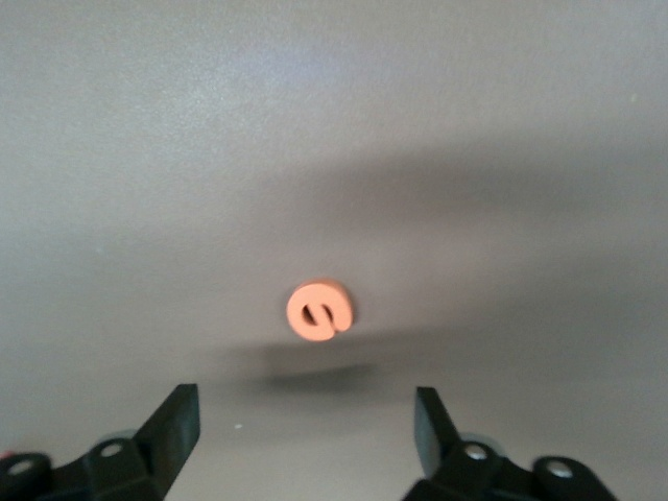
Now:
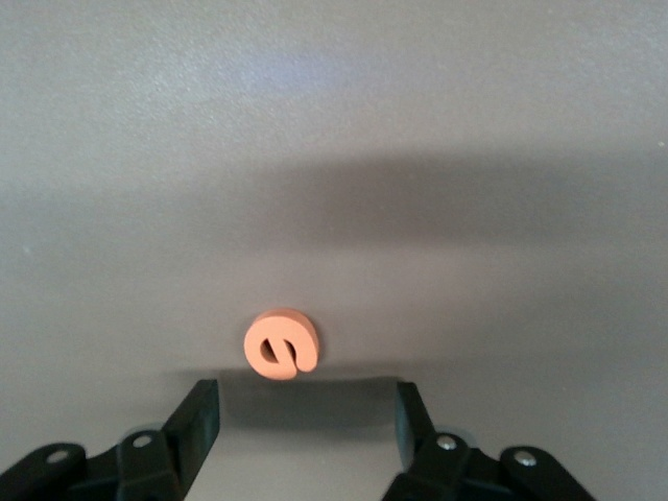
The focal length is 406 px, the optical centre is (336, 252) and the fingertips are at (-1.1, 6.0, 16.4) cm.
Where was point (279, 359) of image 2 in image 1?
[318, 321]
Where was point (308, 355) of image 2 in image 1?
[343, 317]
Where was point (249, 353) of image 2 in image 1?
[292, 318]
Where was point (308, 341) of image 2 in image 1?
[343, 305]
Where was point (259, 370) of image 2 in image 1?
[300, 332]
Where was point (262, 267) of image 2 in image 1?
[297, 244]
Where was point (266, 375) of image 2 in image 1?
[307, 337]
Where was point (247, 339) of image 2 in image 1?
[290, 306]
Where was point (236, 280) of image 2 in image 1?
[275, 257]
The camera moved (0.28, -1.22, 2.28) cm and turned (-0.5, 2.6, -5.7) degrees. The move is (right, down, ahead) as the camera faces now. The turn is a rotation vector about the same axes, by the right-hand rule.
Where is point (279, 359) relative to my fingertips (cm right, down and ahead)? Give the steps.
Match in image 1: (318, 321)
Lens distortion: small
Without the rotation = (318, 321) rotated by (0.5, -2.6, 5.7) degrees = (293, 315)
Shift in y = 315 - 359 = -44 px
Pixels from centre = 315 - 252 = 63 px
Depth = (focal length · move down - pixels from centre · move ahead) / shift = (406 · (-1.22) - 63 · 2.28) / (-44) = (-495.32 - 143.64) / (-44) = -638.96 / (-44) = 14.5 cm
Right of the camera = (x - centre x) · depth / focal length = (279 - 336) · 14.5 / 406 = -2.0 cm
Down from the camera = (y - centre y) · depth / focal length = (359 - 252) · 14.5 / 406 = 3.8 cm
From the fingertips = (right, down, depth) - fingertips = (-2.0, 3.8, 14.5) - (-1.1, 6.0, 16.4) = (-0.9, -2.2, -1.9) cm
Between the fingers? no
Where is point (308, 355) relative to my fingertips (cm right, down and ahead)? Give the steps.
Match in image 1: (343, 317)
Lens distortion: small
Without the rotation = (343, 317) rotated by (0.5, -2.6, 5.7) degrees = (318, 313)
Shift in y = 313 - 355 = -42 px
Pixels from centre = 313 - 252 = 61 px
Depth = (focal length · move down - pixels from centre · move ahead) / shift = (406 · (-1.22) - 61 · 2.28) / (-42) = (-495.32 - 139.08) / (-42) = -634.4 / (-42) = 15.1 cm
Right of the camera = (x - centre x) · depth / focal length = (308 - 336) · 15.1 / 406 = -1.0 cm
Down from the camera = (y - centre y) · depth / focal length = (355 - 252) · 15.1 / 406 = 3.8 cm
From the fingertips = (right, down, depth) - fingertips = (-1.0, 3.8, 15.1) - (-1.1, 6.0, 16.4) = (0.1, -2.2, -1.3) cm
Between the fingers? no
